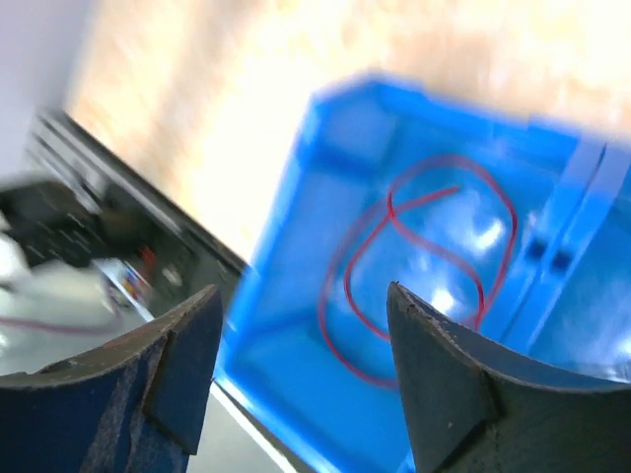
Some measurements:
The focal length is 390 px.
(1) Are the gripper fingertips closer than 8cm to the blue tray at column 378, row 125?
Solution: Nope.
